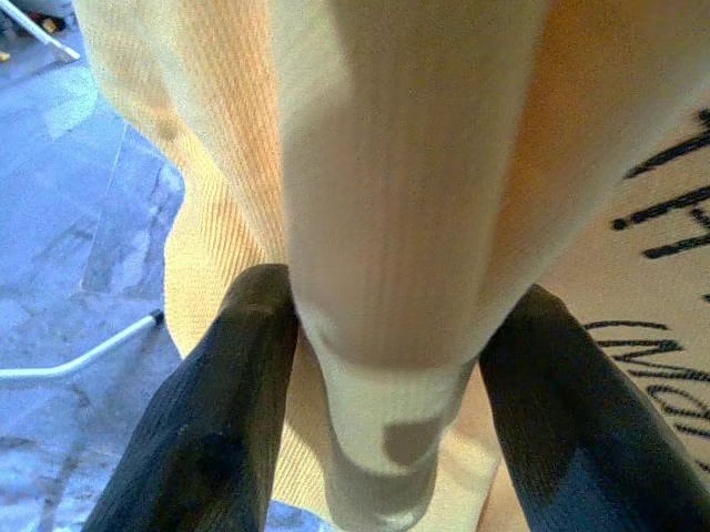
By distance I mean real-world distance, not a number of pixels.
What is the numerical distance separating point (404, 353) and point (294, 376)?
0.026 metres

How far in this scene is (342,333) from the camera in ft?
0.214

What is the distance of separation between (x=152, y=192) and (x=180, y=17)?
1175mm

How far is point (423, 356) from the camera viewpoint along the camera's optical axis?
0.213 ft

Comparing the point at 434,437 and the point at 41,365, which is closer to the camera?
the point at 434,437

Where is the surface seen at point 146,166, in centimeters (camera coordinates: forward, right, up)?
(119.6, -56.1, 25.9)

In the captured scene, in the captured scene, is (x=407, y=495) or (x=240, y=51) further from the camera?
(x=407, y=495)

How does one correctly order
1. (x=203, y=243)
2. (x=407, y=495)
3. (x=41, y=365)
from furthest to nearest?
1. (x=41, y=365)
2. (x=203, y=243)
3. (x=407, y=495)

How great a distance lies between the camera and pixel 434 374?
0.068m

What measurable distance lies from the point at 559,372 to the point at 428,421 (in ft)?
0.073

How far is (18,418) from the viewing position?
0.811 meters

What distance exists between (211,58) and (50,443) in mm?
945

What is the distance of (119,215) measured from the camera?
108.3 centimetres

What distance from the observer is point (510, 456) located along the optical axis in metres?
0.069

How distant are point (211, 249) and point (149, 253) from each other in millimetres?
990

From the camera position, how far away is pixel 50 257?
1004 mm

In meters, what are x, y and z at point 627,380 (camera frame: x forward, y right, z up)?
(0.066, 0.039, -0.017)

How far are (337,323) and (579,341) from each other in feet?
0.123

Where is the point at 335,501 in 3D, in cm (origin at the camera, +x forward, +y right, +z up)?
(10.8, -0.6, -5.7)

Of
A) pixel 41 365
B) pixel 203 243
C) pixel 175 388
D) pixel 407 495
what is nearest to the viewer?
pixel 175 388

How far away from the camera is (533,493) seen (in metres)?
0.067

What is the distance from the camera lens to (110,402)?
823mm

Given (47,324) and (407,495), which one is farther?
(47,324)
